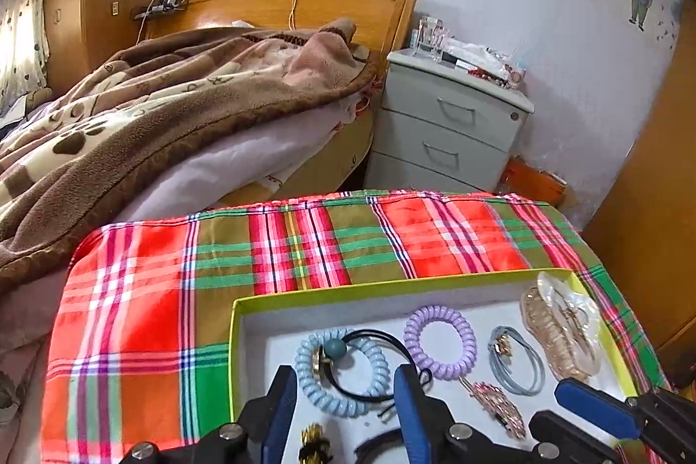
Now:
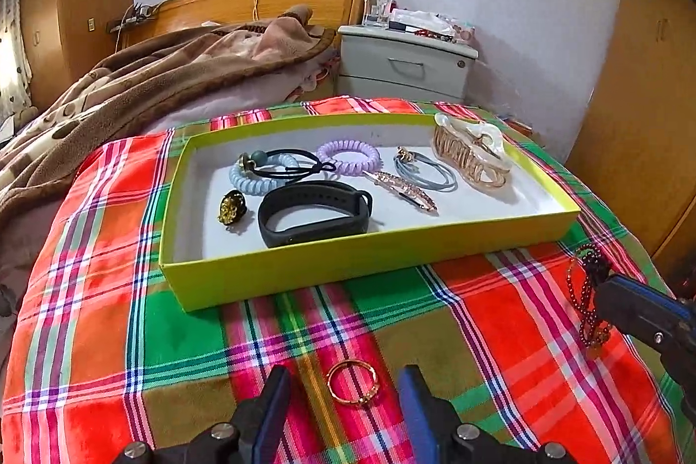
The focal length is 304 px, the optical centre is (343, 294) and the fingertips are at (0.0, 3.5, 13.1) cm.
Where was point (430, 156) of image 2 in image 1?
[519, 327]
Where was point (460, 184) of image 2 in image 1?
[546, 374]
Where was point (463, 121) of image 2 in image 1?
[560, 283]
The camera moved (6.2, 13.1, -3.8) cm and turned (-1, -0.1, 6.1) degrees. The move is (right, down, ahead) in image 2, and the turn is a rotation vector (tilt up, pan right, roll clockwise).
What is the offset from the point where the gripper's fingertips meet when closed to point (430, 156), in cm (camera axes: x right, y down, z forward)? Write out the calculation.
Match in image 1: (519, 327)
Lens distortion: too large to triangulate
Depth by eye ~ 25.0 cm
Right of the camera ~ 7.9 cm
Down from the camera ~ -12.7 cm
From the fingertips = (right, down, depth) - fingertips = (7.9, -12.7, 25.0) - (0.0, 3.5, 13.1) = (7.9, -16.2, 11.9) cm
Would the fingertips close on that exact spot? no
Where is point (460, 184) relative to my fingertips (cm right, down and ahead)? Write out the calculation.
Match in image 1: (546, 374)
Lens distortion: too large to triangulate
Depth by eye ~ 22.4 cm
Right of the camera ~ 9.6 cm
Down from the camera ~ -9.0 cm
From the fingertips = (right, down, depth) - fingertips = (9.6, -9.0, 22.4) - (0.0, 3.5, 13.1) = (9.6, -12.5, 9.3) cm
Would the fingertips close on that exact spot? no
